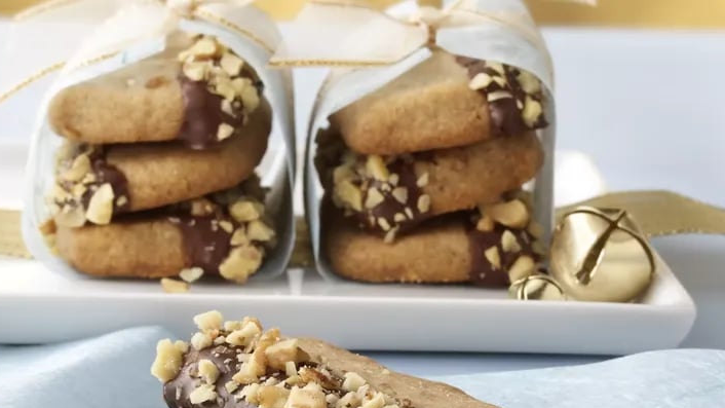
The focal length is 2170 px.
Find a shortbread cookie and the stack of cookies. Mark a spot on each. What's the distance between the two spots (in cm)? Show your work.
Shortbread cookie: at (176, 239), depth ~ 62.8 cm
Stack of cookies: at (162, 168), depth ~ 61.7 cm
Offset across the image ~ 2.1 cm
Depth offset = 62.8 - 61.7 = 1.1 cm
Distance = sqrt(offset across the image**2 + depth offset**2) = sqrt(2.1**2 + 1.1**2) = 2.4 cm
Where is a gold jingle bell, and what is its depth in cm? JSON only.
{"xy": [601, 256], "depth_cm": 61.3}
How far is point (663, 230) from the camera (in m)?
0.69
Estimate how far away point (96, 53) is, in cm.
63.2
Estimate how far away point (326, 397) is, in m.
0.51
